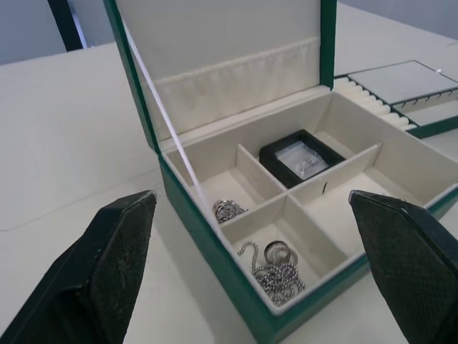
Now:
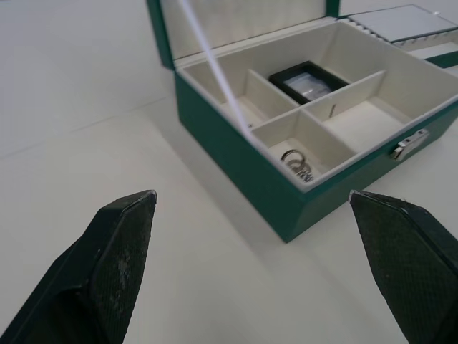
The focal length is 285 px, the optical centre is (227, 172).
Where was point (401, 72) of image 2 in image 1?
[397, 148]
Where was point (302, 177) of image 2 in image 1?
[287, 271]
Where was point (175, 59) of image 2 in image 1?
[160, 140]
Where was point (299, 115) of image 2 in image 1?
[286, 200]
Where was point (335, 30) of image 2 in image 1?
[329, 101]
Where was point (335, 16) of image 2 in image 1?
[329, 85]
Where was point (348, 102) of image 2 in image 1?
[342, 178]
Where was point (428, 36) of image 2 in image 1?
[430, 97]
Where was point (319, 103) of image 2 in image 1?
[307, 186]
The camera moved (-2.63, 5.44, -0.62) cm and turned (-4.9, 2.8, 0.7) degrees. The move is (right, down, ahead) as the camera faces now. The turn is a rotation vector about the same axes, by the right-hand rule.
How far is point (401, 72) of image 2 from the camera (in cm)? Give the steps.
Match in image 1: (397, 148)
Lens distortion: small
Corrected for the turn = (397, 148) rotated by (4.9, -2.8, -0.7) degrees = (380, 122)
Disparity in y = 122 - 72 = 50 px
Pixels from centre = 122 - 172 = -50 px
Depth = (focal length · move down - pixels from centre · move ahead) / disparity = (285 · 5.44 - (-50) · (-0.62)) / 50 = (1550.4 - 31) / 50 = 1519.4 / 50 = 30.4 cm
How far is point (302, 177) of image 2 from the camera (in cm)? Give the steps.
Match in image 1: (287, 271)
Lens distortion: small
Corrected for the turn = (287, 271) rotated by (4.9, -2.8, -0.7) degrees = (272, 243)
Disparity in y = 243 - 177 = 66 px
Pixels from centre = 243 - 172 = 71 px
Depth = (focal length · move down - pixels from centre · move ahead) / disparity = (285 · 5.44 - 71 · (-0.62)) / 66 = (1550.4 - (-44.02)) / 66 = 1594.42 / 66 = 24.2 cm
